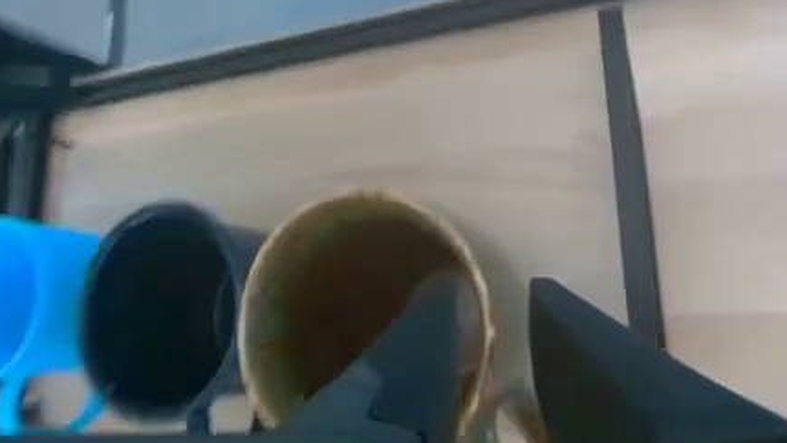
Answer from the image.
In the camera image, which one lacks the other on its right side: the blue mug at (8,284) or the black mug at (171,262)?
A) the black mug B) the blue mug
A
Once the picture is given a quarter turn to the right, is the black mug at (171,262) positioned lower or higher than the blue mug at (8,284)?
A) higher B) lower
B
